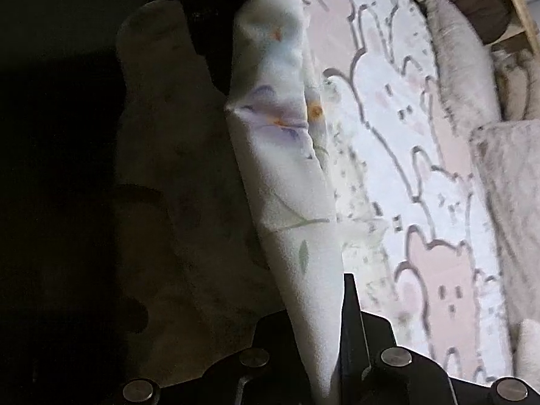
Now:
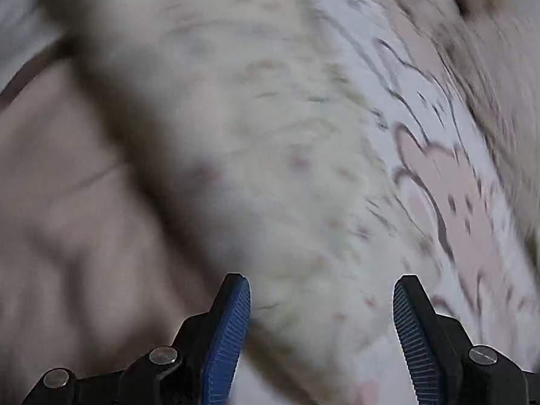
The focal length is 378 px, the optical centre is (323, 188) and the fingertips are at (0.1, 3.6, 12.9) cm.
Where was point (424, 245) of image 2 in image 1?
[402, 318]
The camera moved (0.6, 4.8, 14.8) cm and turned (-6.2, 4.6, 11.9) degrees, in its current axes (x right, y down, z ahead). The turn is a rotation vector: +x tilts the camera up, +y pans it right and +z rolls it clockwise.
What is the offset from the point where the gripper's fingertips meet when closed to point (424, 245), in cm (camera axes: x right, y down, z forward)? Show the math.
Same point in image 1: (402, 318)
Lens distortion: too large to triangulate
Depth by eye: about 34.1 cm
Right of the camera: about 9.4 cm
Down from the camera: about 5.3 cm
From the fingertips = (right, down, depth) - fingertips = (9.4, 5.3, 34.1) - (0.1, 3.6, 12.9) = (9.3, 1.7, 21.2) cm
Between the fingers? no
